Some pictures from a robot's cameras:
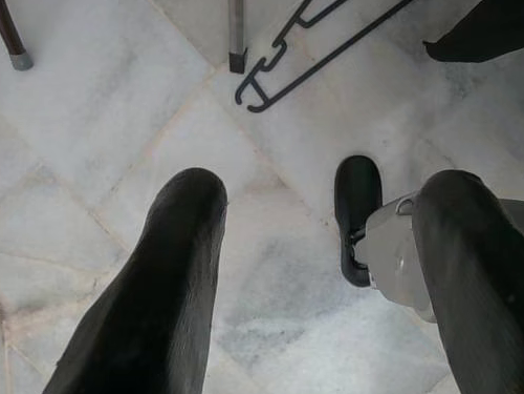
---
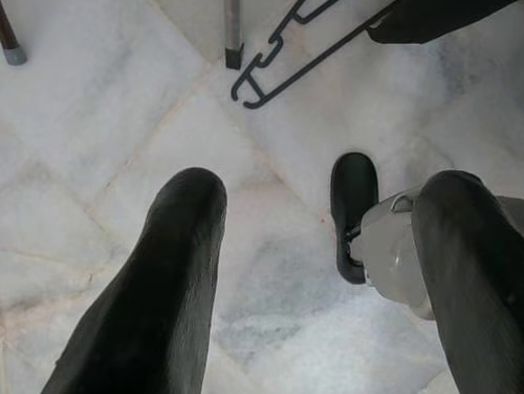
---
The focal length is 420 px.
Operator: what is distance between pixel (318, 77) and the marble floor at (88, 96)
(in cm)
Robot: 33.8
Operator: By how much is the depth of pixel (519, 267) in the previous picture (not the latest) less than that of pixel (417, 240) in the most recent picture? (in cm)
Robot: 3.6
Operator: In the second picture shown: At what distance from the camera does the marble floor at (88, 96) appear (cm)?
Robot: 63.4
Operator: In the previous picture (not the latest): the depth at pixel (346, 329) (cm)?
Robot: 63.7
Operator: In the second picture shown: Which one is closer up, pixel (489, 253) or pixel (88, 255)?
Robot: pixel (489, 253)
